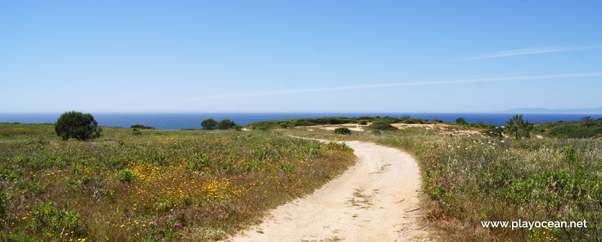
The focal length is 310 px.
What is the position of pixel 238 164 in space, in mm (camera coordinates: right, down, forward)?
(-2593, 1819, 12656)

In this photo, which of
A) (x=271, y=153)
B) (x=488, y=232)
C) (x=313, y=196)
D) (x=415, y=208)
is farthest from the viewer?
(x=271, y=153)

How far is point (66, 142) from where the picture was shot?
22.3 metres

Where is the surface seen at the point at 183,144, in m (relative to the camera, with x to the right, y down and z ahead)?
(-7.44, 1.50, 19.27)

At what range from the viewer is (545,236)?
210 inches

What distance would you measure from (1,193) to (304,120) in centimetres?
7191

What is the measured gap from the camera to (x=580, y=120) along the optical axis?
79.8 m

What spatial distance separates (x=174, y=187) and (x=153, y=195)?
31.8 inches

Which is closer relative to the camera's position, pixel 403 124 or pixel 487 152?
pixel 487 152

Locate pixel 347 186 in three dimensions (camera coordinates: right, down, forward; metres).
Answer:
(1.83, 2.57, 11.99)

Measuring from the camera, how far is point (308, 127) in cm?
6056

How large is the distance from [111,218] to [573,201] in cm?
973

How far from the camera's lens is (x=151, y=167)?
38.0ft

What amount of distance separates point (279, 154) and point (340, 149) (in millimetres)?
6197

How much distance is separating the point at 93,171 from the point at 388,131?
42283mm

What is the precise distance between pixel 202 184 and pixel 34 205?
3871 mm

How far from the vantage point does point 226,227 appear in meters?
6.80

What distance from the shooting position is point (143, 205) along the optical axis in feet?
24.0

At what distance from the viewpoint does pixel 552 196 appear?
21.2ft

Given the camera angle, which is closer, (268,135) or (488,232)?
(488,232)

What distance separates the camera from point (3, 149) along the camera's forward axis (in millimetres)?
15609

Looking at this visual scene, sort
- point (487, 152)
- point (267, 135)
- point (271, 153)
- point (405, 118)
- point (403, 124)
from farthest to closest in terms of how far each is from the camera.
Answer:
point (405, 118) → point (403, 124) → point (267, 135) → point (271, 153) → point (487, 152)

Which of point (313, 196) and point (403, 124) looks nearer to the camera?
point (313, 196)
